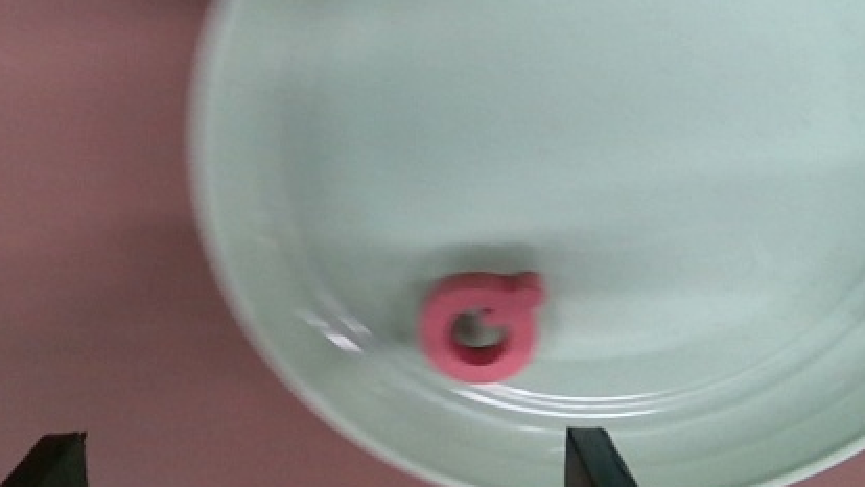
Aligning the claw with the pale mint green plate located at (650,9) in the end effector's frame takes 7.7 cm right and 8.9 cm up.
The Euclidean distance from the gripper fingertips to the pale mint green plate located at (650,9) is 12.5 cm.
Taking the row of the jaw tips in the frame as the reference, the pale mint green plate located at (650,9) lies above it.
